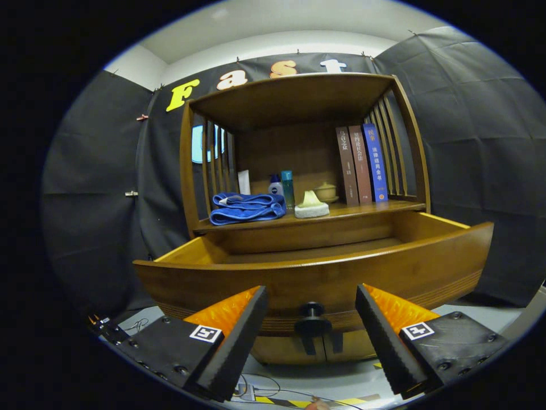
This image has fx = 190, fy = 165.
Between pixel (277, 162) and pixel (379, 82), the more distant from the lens is pixel (277, 162).
The Euclidean distance from pixel (379, 82) to pixel (466, 223) measures 33 inches.
Pixel (466, 223) appears at a camera distance of 21 inches.
The z-distance from the camera to pixel (193, 220) is 16 inches.
Looking through the camera, pixel (188, 237) is about 46 inches away.
The estimated depth of pixel (230, 156) from the camera is 27 inches.
The range from the camera to pixel (386, 149) is 18 inches.
